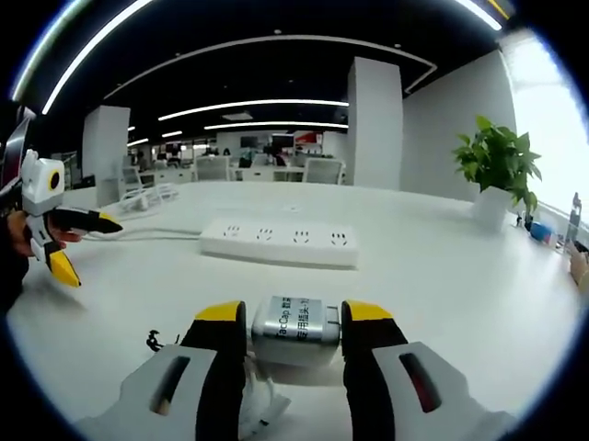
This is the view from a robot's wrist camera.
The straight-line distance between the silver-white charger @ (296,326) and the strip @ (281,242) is 0.143 metres.
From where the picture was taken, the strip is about 0.232 metres away.
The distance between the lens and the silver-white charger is 0.094 metres.
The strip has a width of 0.057 metres.
